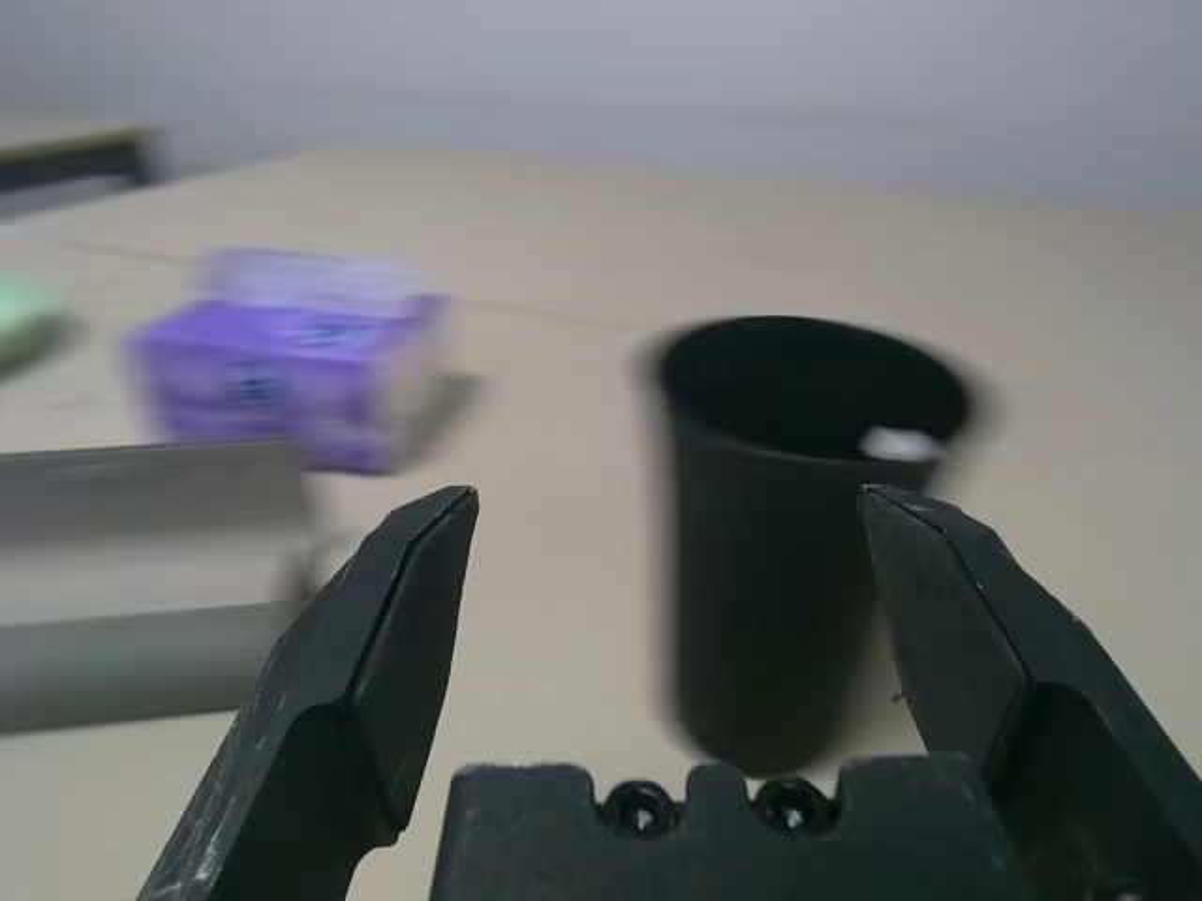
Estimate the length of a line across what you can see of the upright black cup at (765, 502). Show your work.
Actual size ≈ 12.7 cm
Endpoints: (677, 714), (840, 324)
Apparent size = √((840 − 677)² + (714 − 324)²) = 423 px
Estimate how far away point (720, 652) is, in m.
0.204
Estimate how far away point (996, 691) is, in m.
0.081
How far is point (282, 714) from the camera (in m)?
0.073
